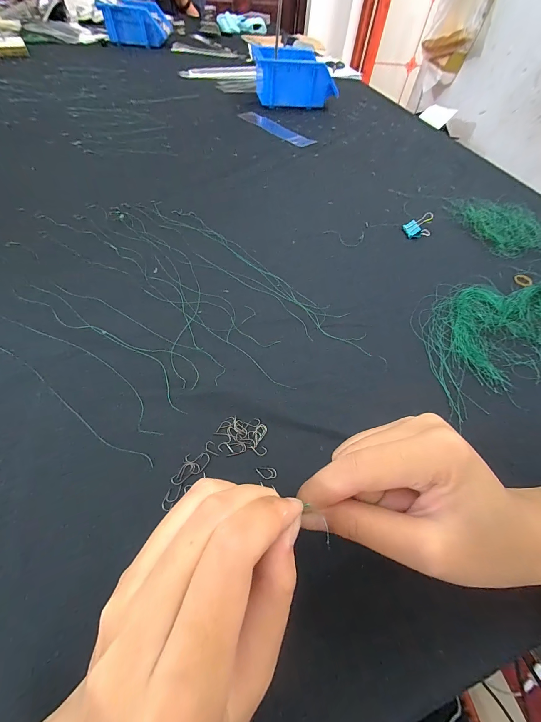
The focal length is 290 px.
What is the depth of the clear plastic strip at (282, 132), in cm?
57.4
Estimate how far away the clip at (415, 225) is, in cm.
39.6
